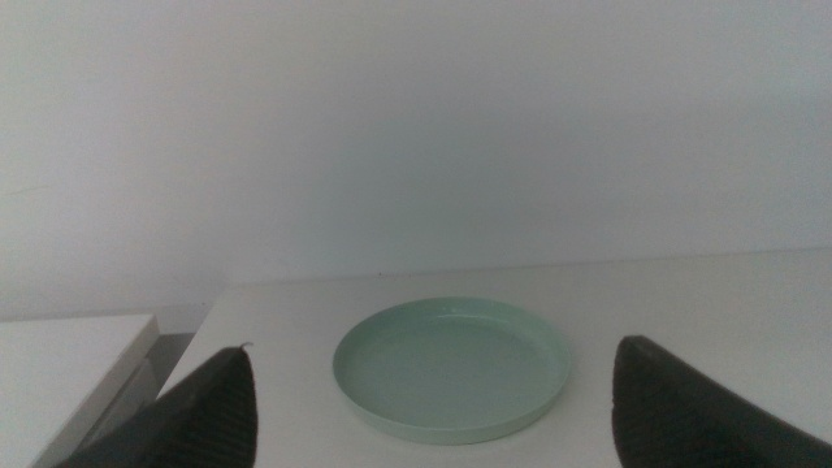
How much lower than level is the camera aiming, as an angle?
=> 20°.
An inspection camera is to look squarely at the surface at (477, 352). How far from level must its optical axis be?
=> 89°.
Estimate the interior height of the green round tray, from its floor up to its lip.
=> 1.4 cm.
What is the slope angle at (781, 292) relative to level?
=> 0°.
